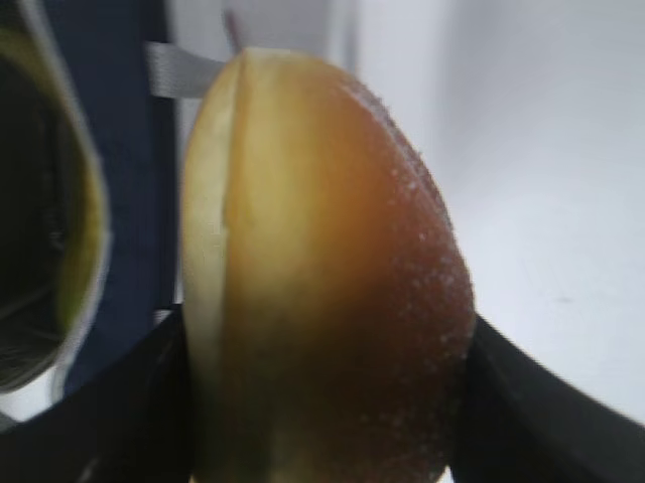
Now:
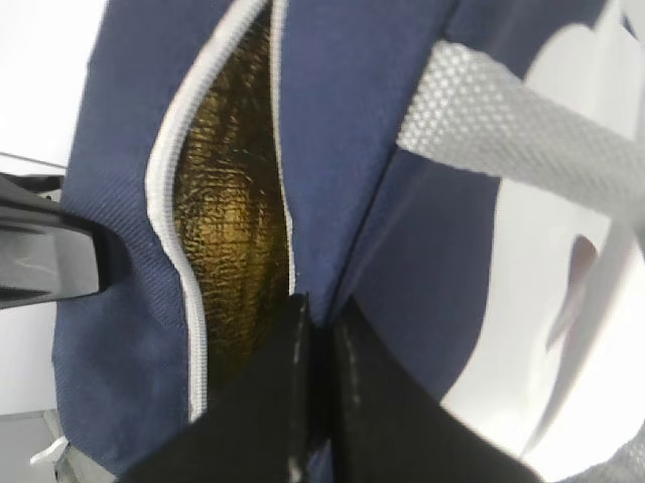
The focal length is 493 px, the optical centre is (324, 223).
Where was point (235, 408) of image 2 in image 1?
on the gripper
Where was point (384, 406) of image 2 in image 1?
on the gripper
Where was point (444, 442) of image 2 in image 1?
on the gripper
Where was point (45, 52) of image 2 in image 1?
out of view
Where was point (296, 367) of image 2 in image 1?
on the gripper
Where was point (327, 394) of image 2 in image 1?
on the gripper
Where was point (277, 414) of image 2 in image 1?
on the gripper
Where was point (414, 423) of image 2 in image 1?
on the gripper
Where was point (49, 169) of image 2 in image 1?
out of view
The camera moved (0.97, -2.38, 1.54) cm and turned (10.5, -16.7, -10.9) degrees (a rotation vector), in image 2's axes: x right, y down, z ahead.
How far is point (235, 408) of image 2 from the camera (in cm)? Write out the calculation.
In image 1: it moves with the camera, so can't triangulate
Estimated depth: about 7.2 cm
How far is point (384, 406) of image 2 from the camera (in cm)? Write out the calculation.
In image 1: it moves with the camera, so can't triangulate
Estimated depth: about 7.3 cm
